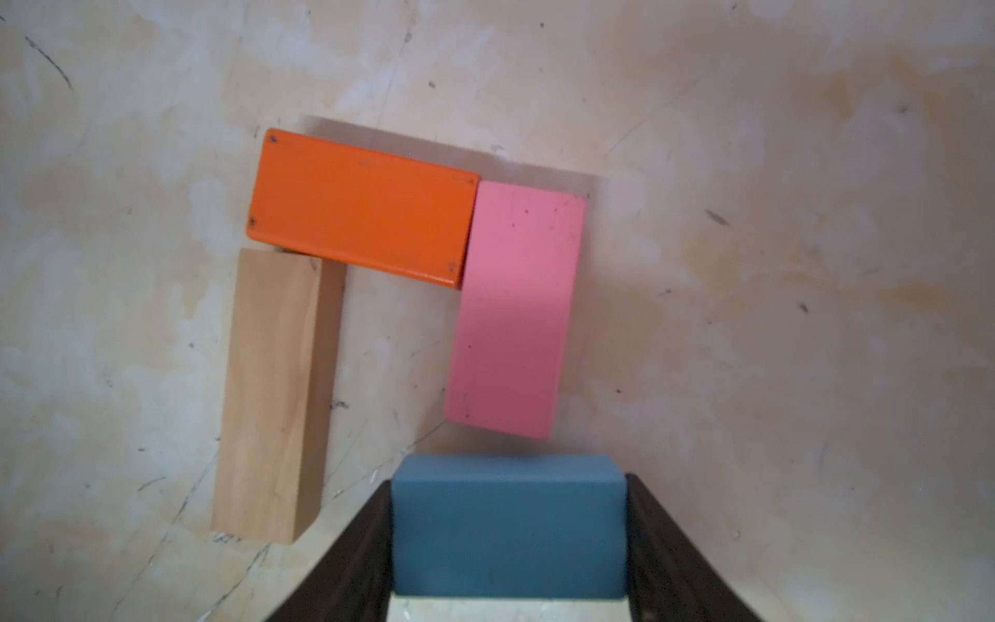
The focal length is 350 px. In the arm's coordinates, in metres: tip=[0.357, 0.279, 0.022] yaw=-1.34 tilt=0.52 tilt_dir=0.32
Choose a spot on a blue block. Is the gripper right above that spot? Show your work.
Blue block: at (509, 525)
Spot straight below the gripper: (502, 504)
Error right in the image: about 0.003 m
Error up in the image: about 0.002 m
Image right, in the arm's axes = (cos(yaw), sin(yaw)) = (cos(-1.34), sin(-1.34)) = (0.229, -0.973)
Image up, in the arm's axes = (-sin(yaw), cos(yaw)) = (0.973, 0.229)
Move = error right * image right + error up * image up = 0.003 * (0.229, -0.973) + 0.002 * (0.973, 0.229) = (0.003, -0.002) m
New position = tip + move = (0.357, 0.279) + (0.003, -0.002) = (0.360, 0.277) m
Length of the move = sqrt(0.003^2 + (-0.002)^2) = 0.004 m
Lined up (within 0.02 m)? 0.004 < 0.02, so yes
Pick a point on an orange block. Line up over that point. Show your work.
Orange block: at (361, 207)
Spot straight below the gripper: (502, 504)
Error right in the image: about -0.039 m
Error up in the image: about 0.075 m
Image right, in the arm's axes = (cos(yaw), sin(yaw)) = (cos(-1.34), sin(-1.34)) = (0.229, -0.973)
Image up, in the arm's axes = (-sin(yaw), cos(yaw)) = (0.973, 0.229)
Move = error right * image right + error up * image up = -0.039 * (0.229, -0.973) + 0.075 * (0.973, 0.229) = (0.064, 0.055) m
New position = tip + move = (0.357, 0.279) + (0.064, 0.055) = (0.421, 0.334) m
Length of the move = sqrt(0.064^2 + 0.055^2) = 0.084 m
Lined up before the move (within 0.02 m)? 0.084 >= 0.02, so no
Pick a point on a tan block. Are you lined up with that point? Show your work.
Tan block: at (274, 393)
Spot straight below the gripper: (502, 504)
Error right in the image: about -0.064 m
Error up in the image: about 0.027 m
Image right, in the arm's axes = (cos(yaw), sin(yaw)) = (cos(-1.34), sin(-1.34)) = (0.229, -0.973)
Image up, in the arm's axes = (-sin(yaw), cos(yaw)) = (0.973, 0.229)
Move = error right * image right + error up * image up = -0.064 * (0.229, -0.973) + 0.027 * (0.973, 0.229) = (0.012, 0.068) m
New position = tip + move = (0.357, 0.279) + (0.012, 0.068) = (0.369, 0.347) m
Length of the move = sqrt(0.012^2 + 0.068^2) = 0.069 m
Lined up (within 0.02 m)? 0.069 >= 0.02, so no
